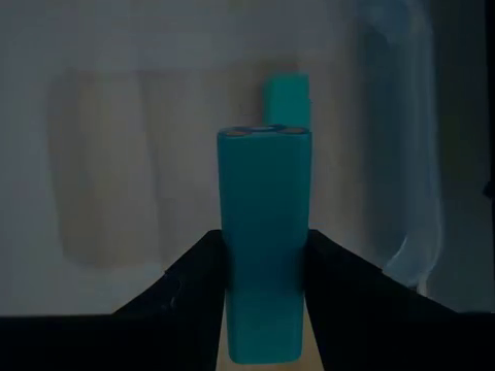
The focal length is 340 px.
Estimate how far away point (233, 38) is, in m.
0.189
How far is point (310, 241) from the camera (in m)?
0.094
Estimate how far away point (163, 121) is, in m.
0.186
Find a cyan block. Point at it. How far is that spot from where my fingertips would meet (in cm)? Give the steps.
Where the fingertips would meet: pixel (263, 244), depth ~ 10.9 cm
Cyan block: pixel (264, 206), depth ~ 8.2 cm
Ahead = object depth - fingertip depth = 8.2 - 10.9 = -2.7 cm
Right of the fingertips ~ -0.2 cm
Down from the fingertips ~ -1.4 cm
Distance = sqrt(ahead**2 + right**2 + down**2) = sqrt((-2.7)**2 + (-0.2)**2 + (-1.4)**2) = 3.0 cm
